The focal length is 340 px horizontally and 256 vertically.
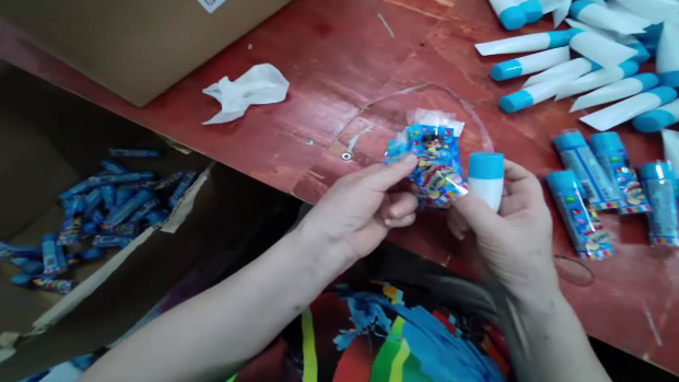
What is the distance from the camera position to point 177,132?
1.316 ft

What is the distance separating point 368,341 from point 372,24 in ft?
1.56

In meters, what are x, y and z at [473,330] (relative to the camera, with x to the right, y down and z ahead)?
(0.151, 0.203, 0.417)

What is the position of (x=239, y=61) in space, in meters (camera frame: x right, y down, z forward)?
(-0.129, -0.222, 0.416)

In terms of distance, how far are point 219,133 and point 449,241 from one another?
30.0 cm

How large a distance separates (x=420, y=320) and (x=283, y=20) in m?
0.51

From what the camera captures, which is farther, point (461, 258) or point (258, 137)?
point (258, 137)

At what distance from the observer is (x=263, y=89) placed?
37.7 cm

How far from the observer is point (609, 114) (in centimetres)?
37.7

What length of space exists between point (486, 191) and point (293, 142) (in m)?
0.22

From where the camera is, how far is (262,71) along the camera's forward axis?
15.53 inches

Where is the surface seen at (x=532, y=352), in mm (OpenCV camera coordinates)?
(145, 157, 280)

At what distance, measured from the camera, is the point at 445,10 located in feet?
1.40

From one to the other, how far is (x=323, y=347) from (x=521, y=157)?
0.32 m

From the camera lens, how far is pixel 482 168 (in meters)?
0.28

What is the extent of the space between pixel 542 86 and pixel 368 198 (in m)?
0.29

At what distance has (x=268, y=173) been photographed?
380 mm

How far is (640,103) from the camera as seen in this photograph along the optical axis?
0.37 m

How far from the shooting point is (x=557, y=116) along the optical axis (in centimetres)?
38.9

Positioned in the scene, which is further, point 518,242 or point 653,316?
point 653,316
